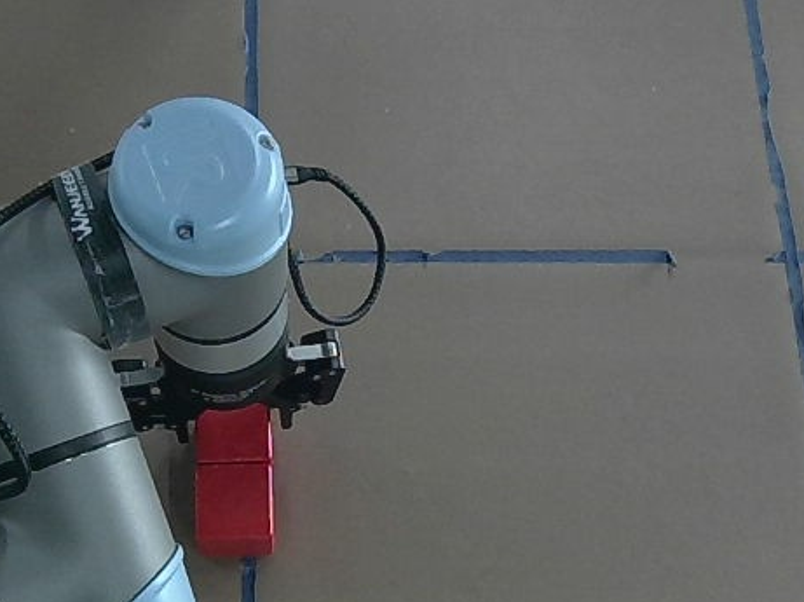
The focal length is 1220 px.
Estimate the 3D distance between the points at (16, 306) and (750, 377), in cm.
56.5
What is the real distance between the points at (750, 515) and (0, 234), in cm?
55.6
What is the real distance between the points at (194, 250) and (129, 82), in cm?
47.7
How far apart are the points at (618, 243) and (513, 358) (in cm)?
12.6
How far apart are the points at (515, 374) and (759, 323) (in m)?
0.19
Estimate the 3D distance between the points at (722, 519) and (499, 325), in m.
0.20
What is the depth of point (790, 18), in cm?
97.7
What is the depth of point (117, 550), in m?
0.53
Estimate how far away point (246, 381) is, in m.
0.66
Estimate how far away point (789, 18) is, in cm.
97.7
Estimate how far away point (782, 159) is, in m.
0.93
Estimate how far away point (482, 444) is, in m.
0.85
